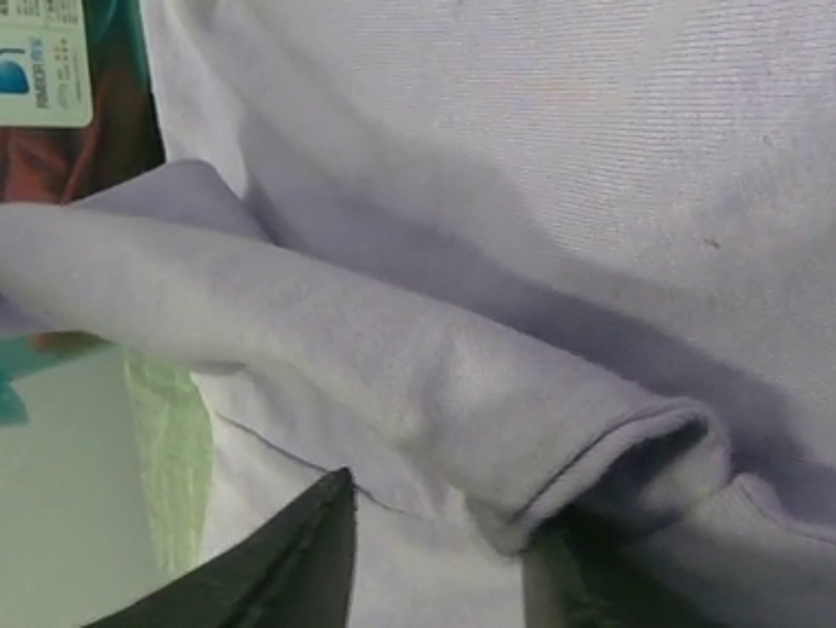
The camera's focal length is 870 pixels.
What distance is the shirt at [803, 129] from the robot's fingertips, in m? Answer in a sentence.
The gap from the gripper tips to the shirt at [803, 129] is around 0.084 metres.

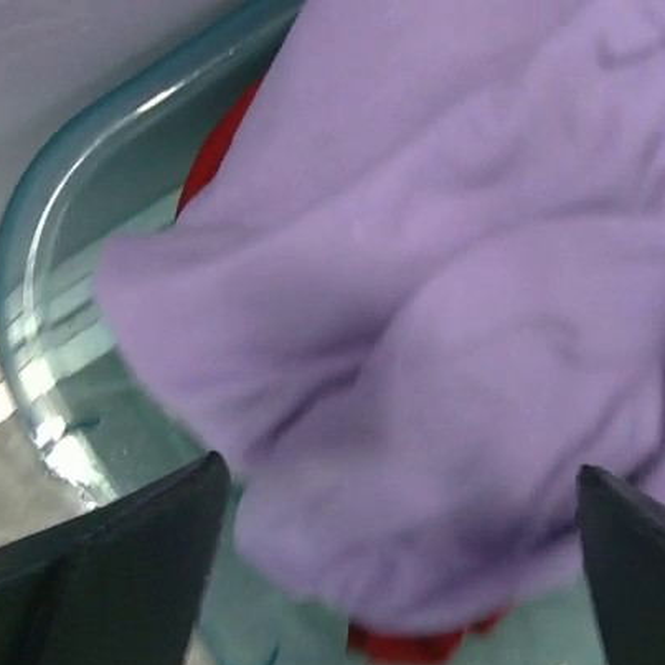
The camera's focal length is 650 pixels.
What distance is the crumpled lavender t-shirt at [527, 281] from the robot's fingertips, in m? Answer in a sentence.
The gap from the gripper tips to the crumpled lavender t-shirt at [527, 281] is around 0.093 metres.

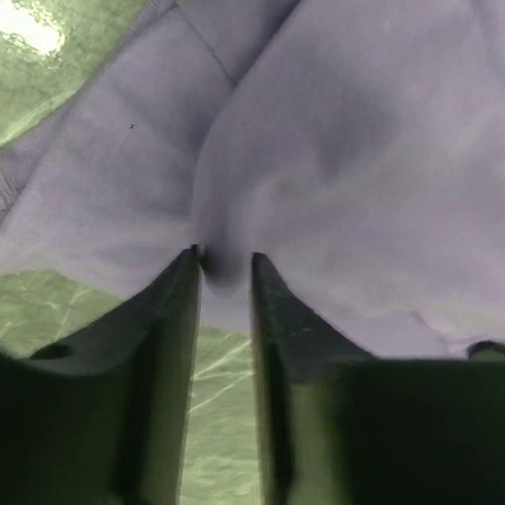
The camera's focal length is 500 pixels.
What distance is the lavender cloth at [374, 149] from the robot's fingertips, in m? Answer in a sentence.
The gap from the gripper tips to the lavender cloth at [374, 149] is around 0.061 metres.

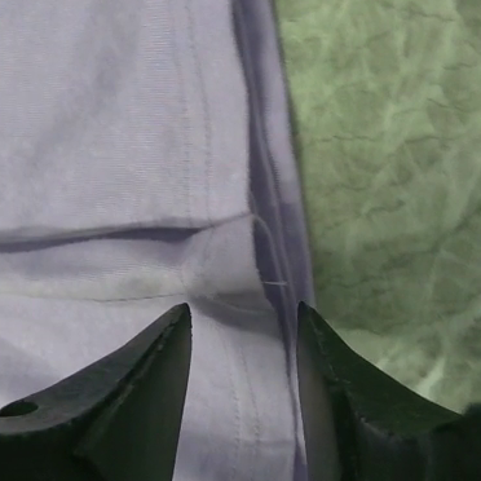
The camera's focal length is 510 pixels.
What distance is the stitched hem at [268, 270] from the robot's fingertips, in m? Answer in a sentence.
The gap from the gripper tips to the stitched hem at [268, 270] is around 0.016 metres.

